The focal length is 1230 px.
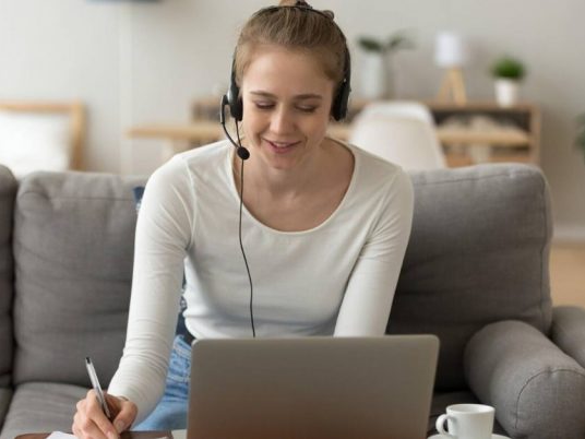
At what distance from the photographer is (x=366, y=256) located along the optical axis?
2191mm

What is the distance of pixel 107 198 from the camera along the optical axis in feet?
8.32

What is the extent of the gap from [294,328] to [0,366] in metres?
0.69

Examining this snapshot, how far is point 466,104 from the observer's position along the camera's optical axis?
7208 millimetres

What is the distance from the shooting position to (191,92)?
7.50 meters

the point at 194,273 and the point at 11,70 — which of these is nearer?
the point at 194,273

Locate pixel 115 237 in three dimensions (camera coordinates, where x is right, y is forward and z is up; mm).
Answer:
(-362, 2502, -37)

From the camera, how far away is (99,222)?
2509mm

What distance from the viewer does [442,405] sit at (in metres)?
2.43

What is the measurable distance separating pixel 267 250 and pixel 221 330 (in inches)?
7.3

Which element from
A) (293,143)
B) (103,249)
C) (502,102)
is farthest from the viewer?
(502,102)

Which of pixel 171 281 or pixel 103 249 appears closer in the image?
pixel 171 281

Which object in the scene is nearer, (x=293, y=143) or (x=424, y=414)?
(x=424, y=414)

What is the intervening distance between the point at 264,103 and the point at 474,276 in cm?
70

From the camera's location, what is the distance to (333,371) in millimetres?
1678

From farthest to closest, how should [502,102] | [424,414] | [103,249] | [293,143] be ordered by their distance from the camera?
[502,102] > [103,249] > [293,143] > [424,414]

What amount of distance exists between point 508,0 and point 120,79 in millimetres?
2397

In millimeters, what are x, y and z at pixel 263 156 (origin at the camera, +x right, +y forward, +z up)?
(-49, 2087, 107)

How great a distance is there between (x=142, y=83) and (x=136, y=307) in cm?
559

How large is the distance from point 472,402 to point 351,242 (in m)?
0.46

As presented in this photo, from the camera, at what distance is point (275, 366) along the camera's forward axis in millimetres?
1663

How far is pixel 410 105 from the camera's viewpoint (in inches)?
248

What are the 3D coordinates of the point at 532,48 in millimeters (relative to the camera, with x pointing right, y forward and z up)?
(1448, 7439, 1033)
